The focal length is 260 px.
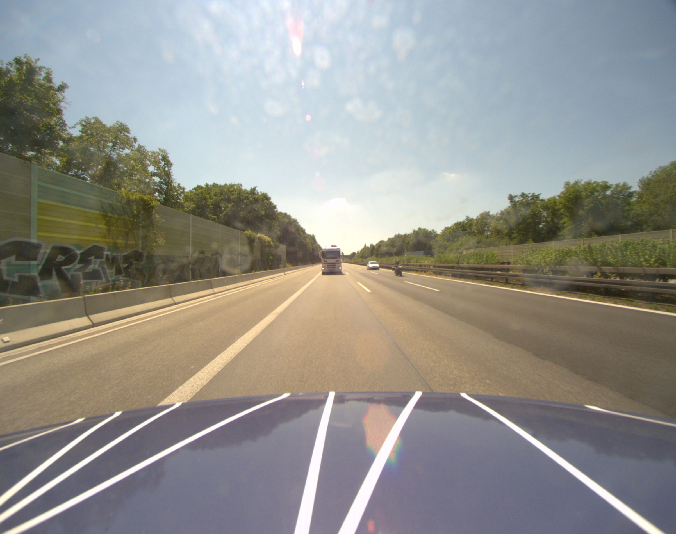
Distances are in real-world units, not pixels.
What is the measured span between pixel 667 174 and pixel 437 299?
4226 centimetres

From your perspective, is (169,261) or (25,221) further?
(169,261)

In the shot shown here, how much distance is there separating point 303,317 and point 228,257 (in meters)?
15.4

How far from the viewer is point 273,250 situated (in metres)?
34.7

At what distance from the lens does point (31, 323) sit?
545cm

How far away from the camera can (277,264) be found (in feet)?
116

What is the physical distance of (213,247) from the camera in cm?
1820

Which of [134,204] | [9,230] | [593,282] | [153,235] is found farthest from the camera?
[153,235]

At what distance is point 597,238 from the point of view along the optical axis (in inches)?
1177

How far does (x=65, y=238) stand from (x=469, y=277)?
71.7 feet

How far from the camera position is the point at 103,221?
9.43 meters

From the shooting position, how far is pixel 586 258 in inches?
406

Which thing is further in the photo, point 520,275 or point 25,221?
point 520,275

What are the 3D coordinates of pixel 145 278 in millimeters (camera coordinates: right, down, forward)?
(-8907, 521, 11555)

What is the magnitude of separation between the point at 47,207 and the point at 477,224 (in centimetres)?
8689

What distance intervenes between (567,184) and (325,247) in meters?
37.2

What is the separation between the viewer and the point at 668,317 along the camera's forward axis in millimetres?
6965

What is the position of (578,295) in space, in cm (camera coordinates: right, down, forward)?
(950, 113, 1039)

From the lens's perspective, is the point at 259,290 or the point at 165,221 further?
the point at 259,290

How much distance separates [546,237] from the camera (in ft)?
148

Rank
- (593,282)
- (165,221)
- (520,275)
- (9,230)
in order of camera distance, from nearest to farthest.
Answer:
(9,230) < (593,282) < (165,221) < (520,275)

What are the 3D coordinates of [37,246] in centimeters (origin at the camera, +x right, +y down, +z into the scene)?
(-889, -61, 734)

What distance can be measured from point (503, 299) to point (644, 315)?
372 centimetres
